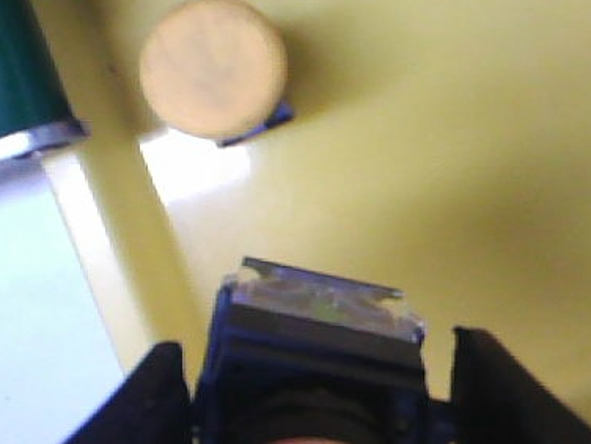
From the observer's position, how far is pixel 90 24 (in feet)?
0.90

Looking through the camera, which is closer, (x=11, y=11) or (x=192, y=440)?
(x=192, y=440)

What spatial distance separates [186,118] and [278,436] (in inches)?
4.83

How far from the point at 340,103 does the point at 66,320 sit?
0.13m

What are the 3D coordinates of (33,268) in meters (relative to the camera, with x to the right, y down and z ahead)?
(-0.095, 0.017, 0.286)

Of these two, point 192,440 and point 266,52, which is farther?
point 266,52

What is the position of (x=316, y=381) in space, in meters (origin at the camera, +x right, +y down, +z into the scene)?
(0.003, 0.021, 0.105)

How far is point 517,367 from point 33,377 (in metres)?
0.23

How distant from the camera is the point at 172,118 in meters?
0.20

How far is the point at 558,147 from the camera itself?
27.7cm

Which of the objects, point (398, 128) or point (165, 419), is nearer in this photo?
point (165, 419)

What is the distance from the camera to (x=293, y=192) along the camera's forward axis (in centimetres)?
28.0

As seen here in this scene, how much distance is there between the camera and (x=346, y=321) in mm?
115

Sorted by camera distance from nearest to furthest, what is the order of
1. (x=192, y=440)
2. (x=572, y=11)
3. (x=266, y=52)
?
(x=192, y=440), (x=266, y=52), (x=572, y=11)

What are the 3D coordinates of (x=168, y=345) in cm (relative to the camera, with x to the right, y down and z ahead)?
(-1.9, 1.8, 11.7)

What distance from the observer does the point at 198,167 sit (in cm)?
28.0

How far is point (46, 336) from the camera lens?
0.29m

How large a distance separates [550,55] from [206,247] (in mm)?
142

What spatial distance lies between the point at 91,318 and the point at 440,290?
12.8 cm

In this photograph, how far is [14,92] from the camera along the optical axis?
8.29 inches

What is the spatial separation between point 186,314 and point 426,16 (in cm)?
13.7

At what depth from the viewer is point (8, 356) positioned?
0.29 meters

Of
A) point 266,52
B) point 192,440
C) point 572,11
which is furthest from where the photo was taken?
point 572,11
